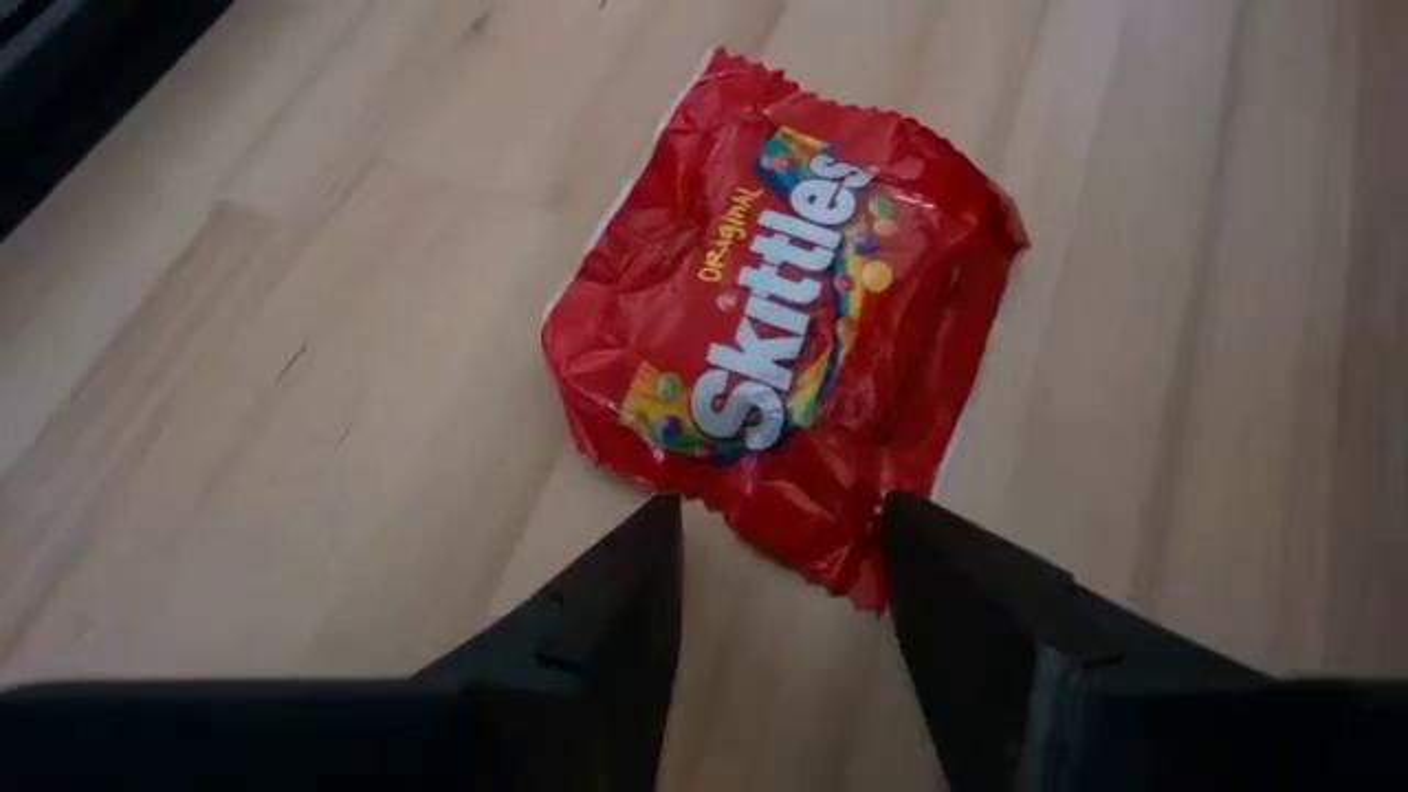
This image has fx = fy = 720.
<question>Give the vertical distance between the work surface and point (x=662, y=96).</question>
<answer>0.0 centimetres</answer>
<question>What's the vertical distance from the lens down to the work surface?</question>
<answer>10.6 centimetres</answer>
